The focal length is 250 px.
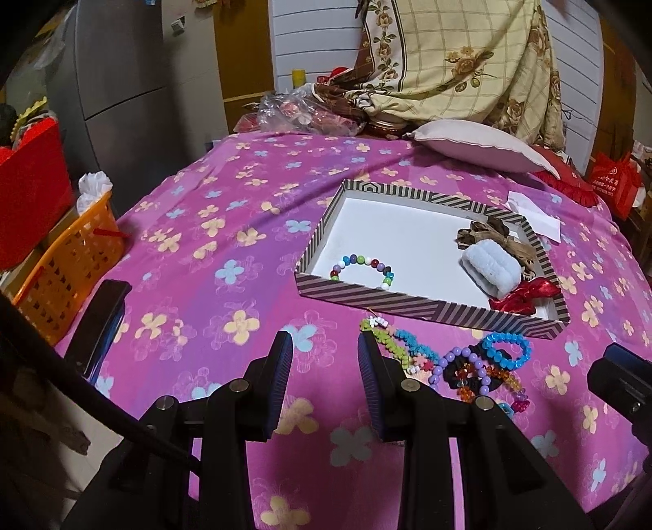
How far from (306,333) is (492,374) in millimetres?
191

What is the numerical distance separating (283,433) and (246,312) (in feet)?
0.445

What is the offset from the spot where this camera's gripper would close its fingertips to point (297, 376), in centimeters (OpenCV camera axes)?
(-2.6, 5.9, 8.3)

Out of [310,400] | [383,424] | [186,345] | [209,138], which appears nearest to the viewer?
[383,424]

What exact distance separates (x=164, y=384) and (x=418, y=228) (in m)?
0.388

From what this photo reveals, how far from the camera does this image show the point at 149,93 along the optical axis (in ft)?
2.470

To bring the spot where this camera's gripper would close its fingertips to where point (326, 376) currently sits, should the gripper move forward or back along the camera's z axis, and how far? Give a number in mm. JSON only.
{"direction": "forward", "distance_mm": 83}

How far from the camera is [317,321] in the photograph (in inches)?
10.06

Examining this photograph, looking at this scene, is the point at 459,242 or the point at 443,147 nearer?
the point at 459,242

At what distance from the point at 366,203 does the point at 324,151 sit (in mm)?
298

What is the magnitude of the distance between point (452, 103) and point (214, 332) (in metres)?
1.045

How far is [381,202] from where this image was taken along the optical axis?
408mm

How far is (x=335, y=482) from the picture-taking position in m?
0.145

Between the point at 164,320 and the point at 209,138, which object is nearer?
the point at 164,320

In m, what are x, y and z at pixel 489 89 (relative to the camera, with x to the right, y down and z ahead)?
(0.611, -0.690, 0.590)

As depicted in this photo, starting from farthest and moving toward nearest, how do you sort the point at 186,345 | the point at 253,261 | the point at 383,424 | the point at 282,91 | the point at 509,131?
the point at 282,91 > the point at 509,131 > the point at 253,261 > the point at 186,345 > the point at 383,424

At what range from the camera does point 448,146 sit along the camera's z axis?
484 mm

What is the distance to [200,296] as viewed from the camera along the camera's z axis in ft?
0.923

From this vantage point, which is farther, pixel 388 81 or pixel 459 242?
pixel 388 81

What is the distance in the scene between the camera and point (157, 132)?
0.917 m

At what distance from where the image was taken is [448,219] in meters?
0.373

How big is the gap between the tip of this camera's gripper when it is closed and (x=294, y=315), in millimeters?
136

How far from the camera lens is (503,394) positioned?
0.587 ft

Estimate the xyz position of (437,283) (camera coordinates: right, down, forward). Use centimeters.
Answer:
(13.3, 1.2, 28.2)

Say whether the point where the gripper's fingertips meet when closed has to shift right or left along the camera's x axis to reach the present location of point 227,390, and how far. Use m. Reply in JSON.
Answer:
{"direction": "left", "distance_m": 0.033}

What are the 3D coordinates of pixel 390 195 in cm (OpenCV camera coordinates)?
(10.8, -13.1, 39.4)

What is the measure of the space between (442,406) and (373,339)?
5.0cm
